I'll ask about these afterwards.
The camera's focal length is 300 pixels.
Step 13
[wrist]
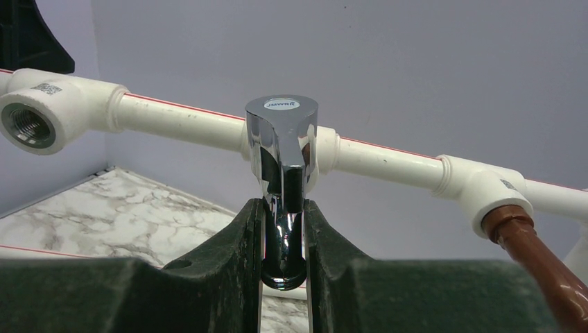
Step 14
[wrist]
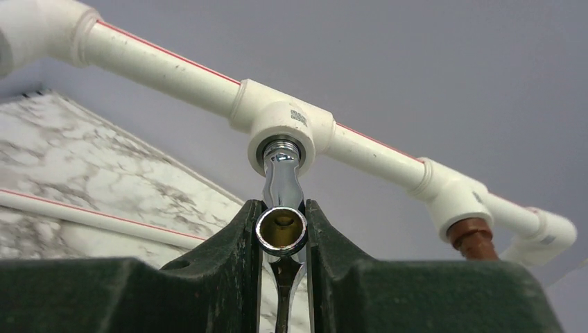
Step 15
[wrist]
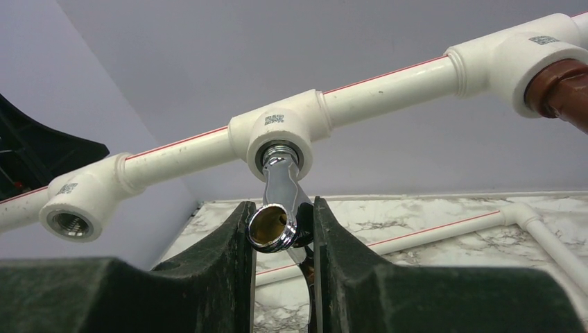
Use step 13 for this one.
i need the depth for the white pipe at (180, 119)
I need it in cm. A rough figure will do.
~20 centimeters.
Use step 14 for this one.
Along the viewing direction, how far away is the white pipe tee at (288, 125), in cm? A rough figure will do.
~16 centimeters.
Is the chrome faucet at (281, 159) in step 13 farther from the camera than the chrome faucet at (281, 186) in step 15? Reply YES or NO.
NO.
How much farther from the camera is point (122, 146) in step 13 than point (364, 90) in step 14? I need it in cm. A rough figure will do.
29 centimeters.
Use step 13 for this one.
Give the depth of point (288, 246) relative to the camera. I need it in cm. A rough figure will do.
~12 centimeters.
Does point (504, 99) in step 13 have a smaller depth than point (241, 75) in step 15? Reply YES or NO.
YES.
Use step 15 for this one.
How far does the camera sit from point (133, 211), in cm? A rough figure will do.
~77 centimeters.
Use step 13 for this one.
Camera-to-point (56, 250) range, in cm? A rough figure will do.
~54 centimeters.
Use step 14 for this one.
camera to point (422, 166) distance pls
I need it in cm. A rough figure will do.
~22 centimeters.
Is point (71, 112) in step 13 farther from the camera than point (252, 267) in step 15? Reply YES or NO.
YES.
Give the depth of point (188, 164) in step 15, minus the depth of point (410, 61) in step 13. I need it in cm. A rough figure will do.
-28 centimeters.
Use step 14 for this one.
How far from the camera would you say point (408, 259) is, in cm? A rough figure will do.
~65 centimeters.
